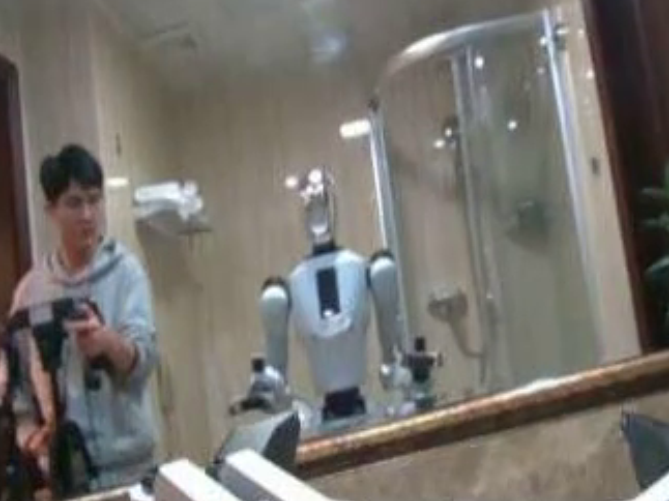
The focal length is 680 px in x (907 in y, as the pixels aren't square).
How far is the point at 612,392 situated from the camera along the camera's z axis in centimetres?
80.0

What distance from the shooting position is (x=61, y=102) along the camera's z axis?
2.578 meters

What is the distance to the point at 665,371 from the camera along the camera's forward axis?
30.78 inches

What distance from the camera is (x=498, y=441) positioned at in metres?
0.807

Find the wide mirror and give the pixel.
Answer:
(175,13)

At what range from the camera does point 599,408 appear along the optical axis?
798 mm

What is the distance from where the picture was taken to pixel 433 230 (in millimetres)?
1080
